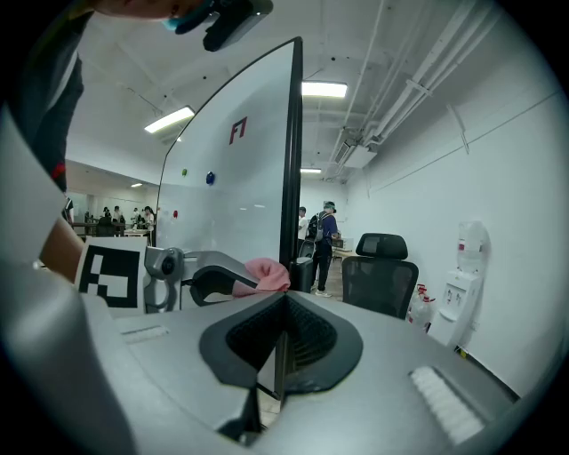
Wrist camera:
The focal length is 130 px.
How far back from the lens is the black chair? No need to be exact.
0.8 m
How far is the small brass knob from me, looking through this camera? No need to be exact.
small brass knob not visible
